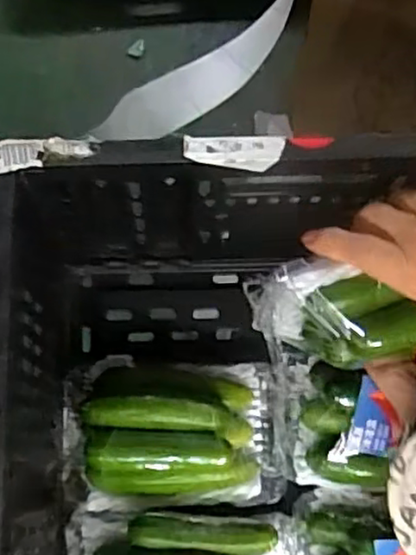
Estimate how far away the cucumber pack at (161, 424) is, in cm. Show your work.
Edge pixels: (62, 433), (276, 433)
Physical size: about 16.8 cm
Apparent size = 276 - 62 = 214 px
Focal length: about 670 px
Distance = focal length * physical size / apparent size = 670 * 16.8 / 214 = 52.6 cm
